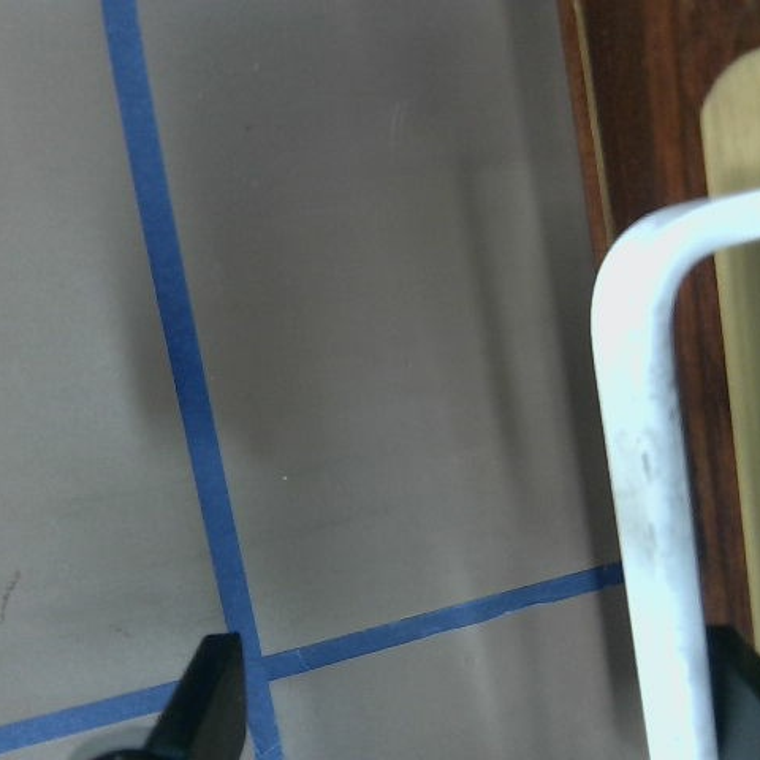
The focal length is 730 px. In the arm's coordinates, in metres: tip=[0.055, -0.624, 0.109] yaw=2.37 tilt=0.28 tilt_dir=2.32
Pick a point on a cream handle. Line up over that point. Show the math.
Cream handle: at (642, 412)
Where the gripper would land: (355, 504)
Offset right in the picture ~ 0.025 m
Offset up in the picture ~ 0.055 m
Picture right, in the arm's axes = (cos(yaw), sin(yaw)) = (cos(2.37), sin(2.37)) = (-0.717, 0.697)
Picture up, in the arm's axes = (-sin(yaw), cos(yaw)) = (-0.697, -0.717)
Move = offset right * picture right + offset up * picture up = 0.025 * (-0.717, 0.697) + 0.055 * (-0.697, -0.717) = (-0.056, -0.022) m
New position = tip + move = (0.055, -0.624) + (-0.056, -0.022) = (-0.001, -0.646) m
Length of the move = sqrt((-0.056)**2 + (-0.022)**2) = 0.060 m
Lined up already (within 0.02 m)? 0.060 >= 0.02, so no
